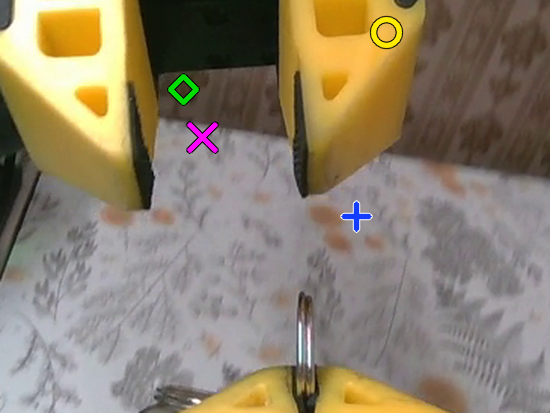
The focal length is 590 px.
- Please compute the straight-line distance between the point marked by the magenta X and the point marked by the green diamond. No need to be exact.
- roughly 112 millimeters
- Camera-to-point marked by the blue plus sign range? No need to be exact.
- roughly 605 millimeters
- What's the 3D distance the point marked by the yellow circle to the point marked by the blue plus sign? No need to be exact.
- roughly 505 millimeters
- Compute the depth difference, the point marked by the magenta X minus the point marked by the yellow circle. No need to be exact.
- roughly 551 millimeters
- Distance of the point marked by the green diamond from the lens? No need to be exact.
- roughly 737 millimeters
